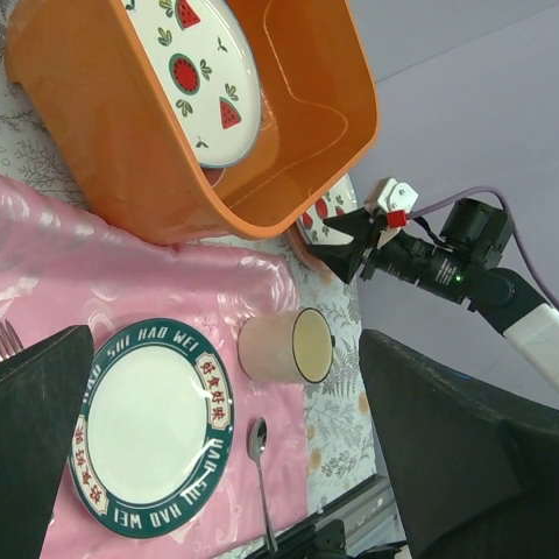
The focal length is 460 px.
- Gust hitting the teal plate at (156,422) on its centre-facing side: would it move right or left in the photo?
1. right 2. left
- 2.
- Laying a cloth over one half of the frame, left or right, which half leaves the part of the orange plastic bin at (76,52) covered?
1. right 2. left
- 2.
